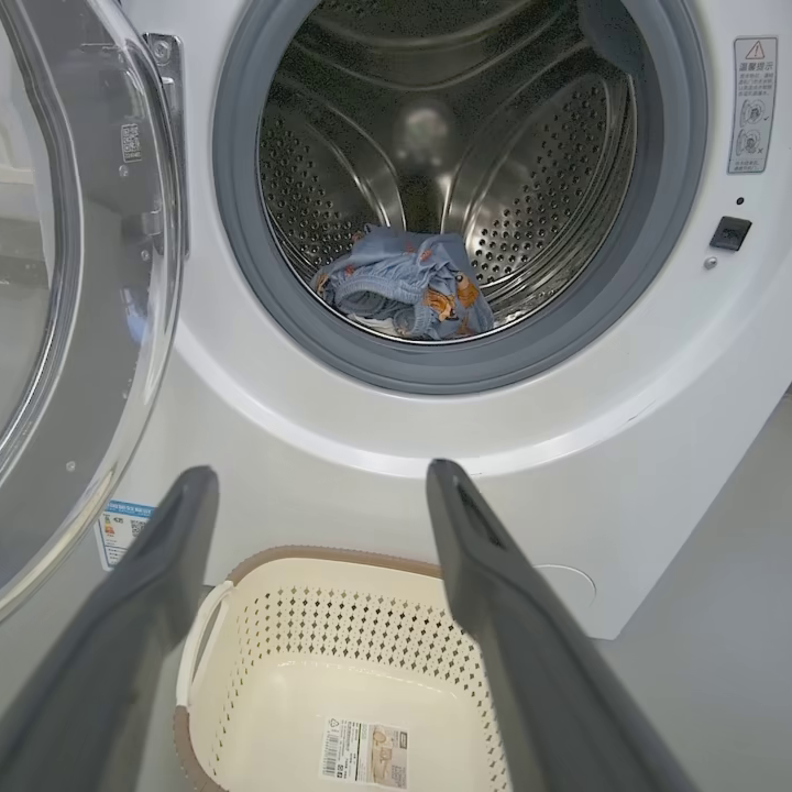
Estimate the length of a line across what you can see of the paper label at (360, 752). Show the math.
Real size: about 7.3 cm
Opposite edges: (322, 747), (407, 759)
Size in pixels = sqrt((407 - 322)^2 + (759 - 747)^2) = 86 px
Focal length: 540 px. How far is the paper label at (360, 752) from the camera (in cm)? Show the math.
Depth = focal length * real size / size in pixels = 540 * 7.3 / 86 = 45.8 cm
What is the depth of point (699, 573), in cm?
65.2
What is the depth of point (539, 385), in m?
0.42
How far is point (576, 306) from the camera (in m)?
0.39
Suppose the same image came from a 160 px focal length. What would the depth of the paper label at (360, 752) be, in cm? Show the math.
Depth = focal length * real size / size in pixels = 160 * 7.3 / 86 = 13.6 cm
